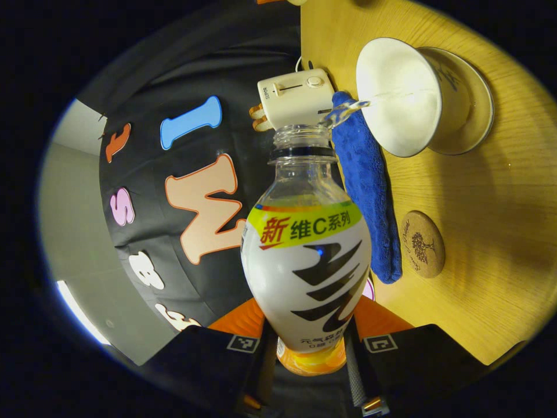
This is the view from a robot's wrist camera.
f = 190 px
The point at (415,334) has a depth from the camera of 0.05 m.
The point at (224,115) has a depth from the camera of 0.62 m.
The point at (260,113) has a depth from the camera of 0.48 m.
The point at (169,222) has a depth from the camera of 0.71 m.
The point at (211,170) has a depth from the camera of 0.66 m.
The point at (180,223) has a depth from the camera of 0.71 m.
